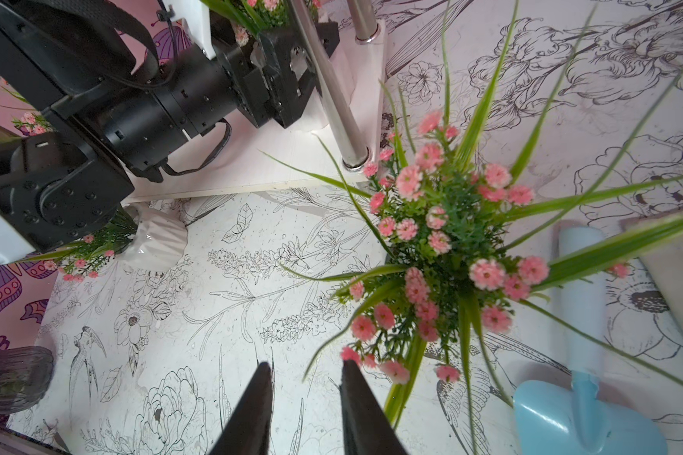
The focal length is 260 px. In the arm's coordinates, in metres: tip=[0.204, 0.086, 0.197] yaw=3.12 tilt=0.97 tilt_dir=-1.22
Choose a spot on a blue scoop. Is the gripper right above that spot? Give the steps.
Blue scoop: pixel (583, 407)
Going straight down, the gripper lands at: (398, 361)
Gap right in the picture ≈ 0.119 m
Gap up in the picture ≈ -0.022 m
Picture right, in the arm's axes = (cos(yaw), sin(yaw)) = (cos(3.12), sin(3.12)) = (-1.000, 0.022)
Picture up, in the arm's axes = (-sin(yaw), cos(yaw)) = (-0.022, -1.000)
Move = gap right × picture right + gap up × picture up = 0.119 × (-1.000, 0.022) + (-0.022) × (-0.022, -1.000) = (-0.119, 0.025) m
Target = tip + move = (0.204, 0.086) + (-0.119, 0.025) = (0.085, 0.111) m
Length of the move = √((-0.119)² + 0.025²) = 0.122 m
Lined up (within 0.02 m)? 0.122 ≥ 0.02, so no
